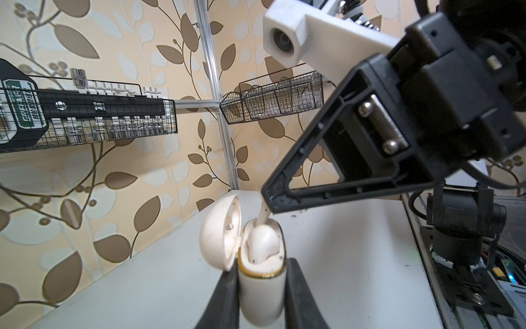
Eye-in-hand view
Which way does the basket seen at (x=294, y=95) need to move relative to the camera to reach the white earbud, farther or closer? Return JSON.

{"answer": "closer"}

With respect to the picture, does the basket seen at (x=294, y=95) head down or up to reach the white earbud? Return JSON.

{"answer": "down"}

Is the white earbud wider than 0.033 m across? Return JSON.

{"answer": false}

